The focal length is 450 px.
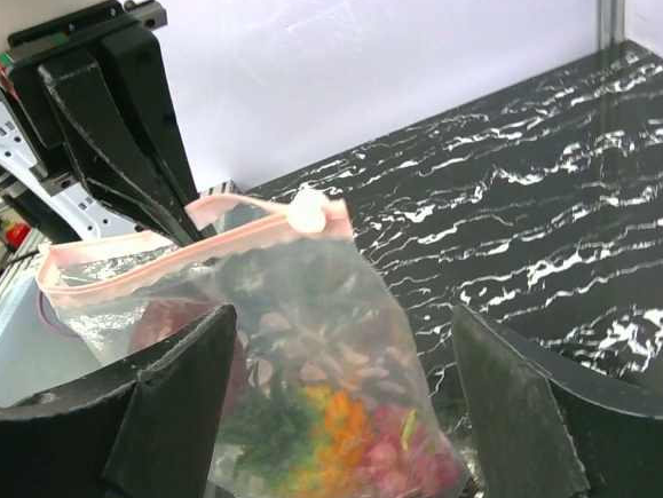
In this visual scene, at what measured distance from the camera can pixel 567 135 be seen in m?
0.611

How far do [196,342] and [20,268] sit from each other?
1.115 m

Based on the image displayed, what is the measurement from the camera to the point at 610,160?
21.53 inches

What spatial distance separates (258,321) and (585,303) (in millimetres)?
361

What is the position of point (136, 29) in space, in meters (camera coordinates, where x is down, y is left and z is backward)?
(-0.098, 0.086, -0.202)

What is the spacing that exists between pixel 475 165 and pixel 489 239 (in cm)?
15.3

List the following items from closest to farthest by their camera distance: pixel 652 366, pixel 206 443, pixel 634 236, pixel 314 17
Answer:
pixel 206 443 < pixel 652 366 < pixel 634 236 < pixel 314 17

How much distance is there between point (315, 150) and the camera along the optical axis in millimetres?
840

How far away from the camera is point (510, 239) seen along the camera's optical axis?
0.524 meters

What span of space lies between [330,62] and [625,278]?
0.556 metres

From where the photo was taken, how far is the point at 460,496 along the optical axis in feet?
1.187

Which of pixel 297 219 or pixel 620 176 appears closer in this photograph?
pixel 297 219

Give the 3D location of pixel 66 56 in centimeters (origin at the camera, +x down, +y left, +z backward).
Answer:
(-7.9, 10.9, -18.8)

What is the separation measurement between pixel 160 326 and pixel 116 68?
116 mm

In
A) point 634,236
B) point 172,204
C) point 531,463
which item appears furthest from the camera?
point 634,236

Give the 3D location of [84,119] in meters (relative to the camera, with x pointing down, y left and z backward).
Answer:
(-0.056, 0.108, -0.199)

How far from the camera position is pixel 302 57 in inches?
29.48

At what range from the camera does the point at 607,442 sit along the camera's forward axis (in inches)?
2.32

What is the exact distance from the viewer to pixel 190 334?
11.5 cm

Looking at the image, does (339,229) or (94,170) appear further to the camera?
(94,170)

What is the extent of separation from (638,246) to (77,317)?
0.501 metres

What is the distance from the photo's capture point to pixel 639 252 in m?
0.447

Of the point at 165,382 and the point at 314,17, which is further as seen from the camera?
the point at 314,17
